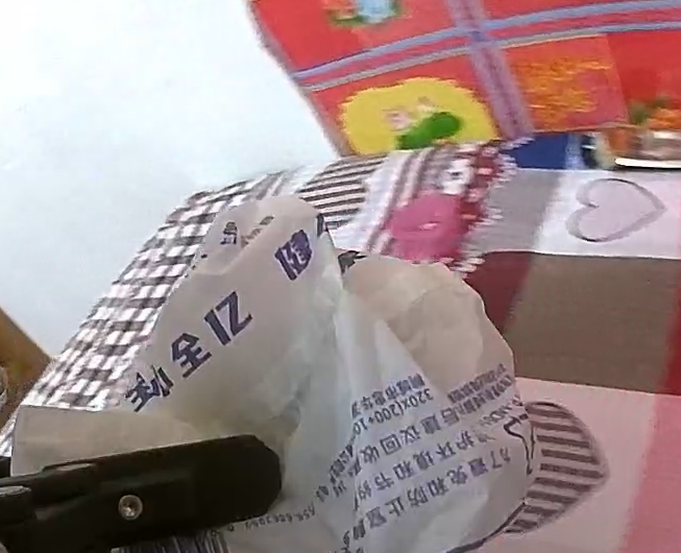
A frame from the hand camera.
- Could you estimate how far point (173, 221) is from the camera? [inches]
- Point (173, 221) sits about 22.4 inches away.
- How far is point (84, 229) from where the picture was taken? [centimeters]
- Around 79.0 centimeters.
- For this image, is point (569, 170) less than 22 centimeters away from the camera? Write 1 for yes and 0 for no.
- 0
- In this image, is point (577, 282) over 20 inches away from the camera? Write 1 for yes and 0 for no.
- 0
